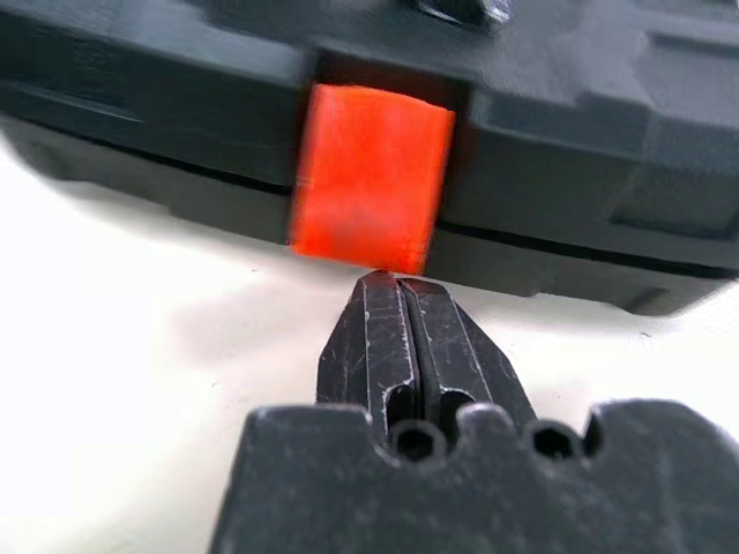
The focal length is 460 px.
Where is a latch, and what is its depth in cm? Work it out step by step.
Pixel: (372, 180)
Edges: (353, 265), (385, 90)
Size in the image = √((385 - 353)² + (265 - 90)²) = 178 px
True size ≈ 3.7 cm
Distance from the camera = focal length × true size / size in the image = 460 × 3.7 / 178 = 9.6 cm
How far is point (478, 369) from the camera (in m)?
0.06
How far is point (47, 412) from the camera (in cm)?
9.9
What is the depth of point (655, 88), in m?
0.10
